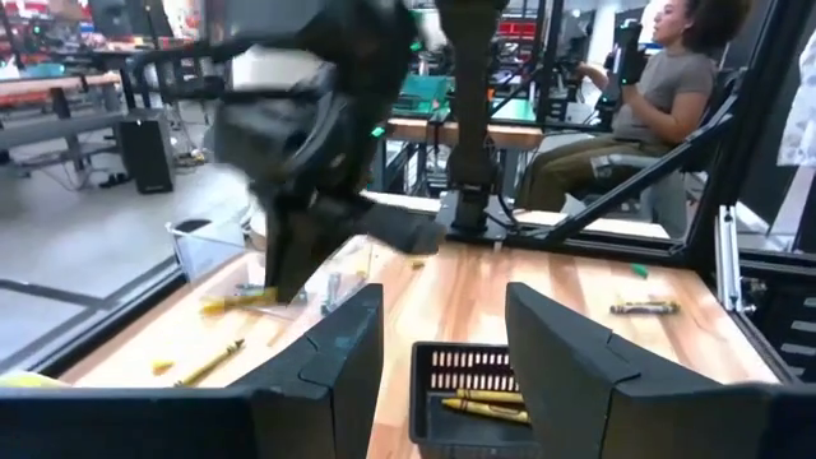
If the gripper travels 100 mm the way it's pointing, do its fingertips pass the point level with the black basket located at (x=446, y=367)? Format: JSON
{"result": false}

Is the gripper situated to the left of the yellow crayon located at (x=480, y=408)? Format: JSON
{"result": true}

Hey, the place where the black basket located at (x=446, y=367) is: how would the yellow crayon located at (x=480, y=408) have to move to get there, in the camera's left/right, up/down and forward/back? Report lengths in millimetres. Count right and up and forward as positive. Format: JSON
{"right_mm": -30, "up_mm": 32, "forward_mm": 21}

